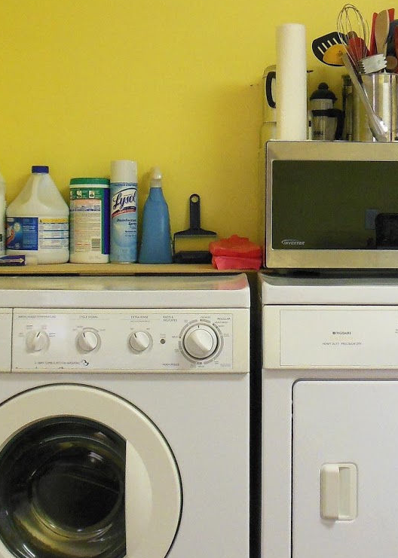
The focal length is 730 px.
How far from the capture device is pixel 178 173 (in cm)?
209

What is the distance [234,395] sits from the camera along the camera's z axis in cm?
145

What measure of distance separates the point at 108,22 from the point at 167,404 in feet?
3.78

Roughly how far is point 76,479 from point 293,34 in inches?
45.3

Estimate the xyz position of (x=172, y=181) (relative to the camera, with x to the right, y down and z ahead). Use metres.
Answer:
(-0.07, -0.28, 2.09)

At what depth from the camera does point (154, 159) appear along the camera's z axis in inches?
81.9

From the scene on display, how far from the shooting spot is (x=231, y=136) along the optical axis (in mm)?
2076

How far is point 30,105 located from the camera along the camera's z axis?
2064 millimetres

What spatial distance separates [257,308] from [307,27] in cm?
88

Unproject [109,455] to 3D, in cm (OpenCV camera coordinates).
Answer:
(-18, 35, 150)

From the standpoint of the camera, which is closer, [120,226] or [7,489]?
[7,489]

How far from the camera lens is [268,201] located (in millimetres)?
1682

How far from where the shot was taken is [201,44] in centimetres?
205

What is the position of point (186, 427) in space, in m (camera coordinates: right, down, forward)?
(-0.02, 0.29, 1.46)

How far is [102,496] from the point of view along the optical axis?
1.53 m

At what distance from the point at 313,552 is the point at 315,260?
0.61 m

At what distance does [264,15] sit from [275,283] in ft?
3.01

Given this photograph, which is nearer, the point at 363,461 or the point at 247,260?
the point at 363,461

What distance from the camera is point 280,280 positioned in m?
1.59

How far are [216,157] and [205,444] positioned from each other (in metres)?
0.92

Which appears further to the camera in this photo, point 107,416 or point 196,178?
point 196,178
